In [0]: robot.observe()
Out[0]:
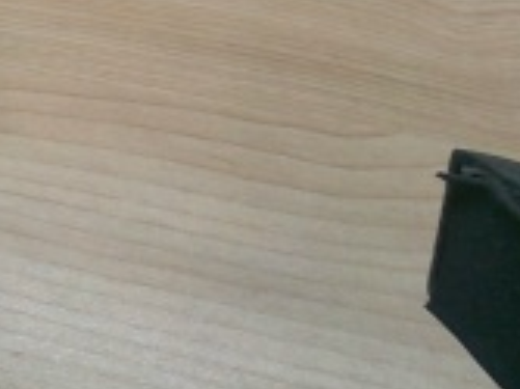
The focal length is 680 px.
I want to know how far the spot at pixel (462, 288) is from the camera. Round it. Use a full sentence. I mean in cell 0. By my estimate, the spot at pixel (462, 288) is 10 centimetres from the camera.
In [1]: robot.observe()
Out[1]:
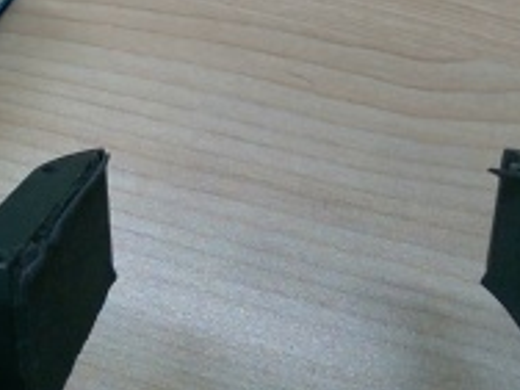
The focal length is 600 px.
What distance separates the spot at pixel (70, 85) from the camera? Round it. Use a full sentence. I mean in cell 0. The distance between the lens and the spot at pixel (70, 85) is 20 centimetres.
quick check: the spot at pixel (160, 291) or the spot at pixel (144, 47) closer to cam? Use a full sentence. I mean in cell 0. Between the spot at pixel (160, 291) and the spot at pixel (144, 47), the one more in the foreground is the spot at pixel (160, 291).
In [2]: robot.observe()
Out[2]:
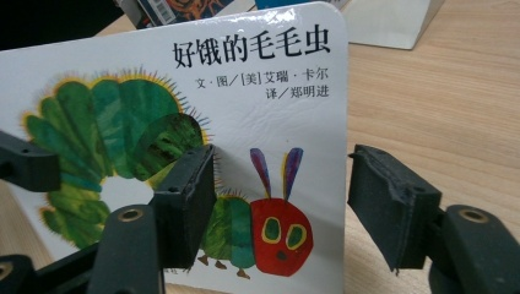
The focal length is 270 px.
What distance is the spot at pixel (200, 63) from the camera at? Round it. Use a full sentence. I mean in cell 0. The spot at pixel (200, 63) has a depth from the camera of 20 centimetres.
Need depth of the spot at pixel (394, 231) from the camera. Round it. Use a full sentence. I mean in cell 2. The spot at pixel (394, 231) appears at a camera distance of 7 centimetres.
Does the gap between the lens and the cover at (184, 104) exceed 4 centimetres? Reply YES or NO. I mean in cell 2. YES.
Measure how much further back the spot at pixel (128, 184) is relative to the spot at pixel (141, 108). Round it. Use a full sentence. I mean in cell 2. The difference in camera distance, the spot at pixel (128, 184) minus the spot at pixel (141, 108), is 2 centimetres.
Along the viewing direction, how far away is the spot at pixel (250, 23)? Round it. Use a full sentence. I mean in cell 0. The depth of the spot at pixel (250, 23) is 21 centimetres.
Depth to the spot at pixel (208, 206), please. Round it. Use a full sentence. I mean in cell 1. The range from the camera to the spot at pixel (208, 206) is 14 centimetres.
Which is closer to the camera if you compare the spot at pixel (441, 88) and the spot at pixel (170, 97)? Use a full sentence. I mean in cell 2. Between the spot at pixel (170, 97) and the spot at pixel (441, 88), the nearer to the camera turns out to be the spot at pixel (170, 97).
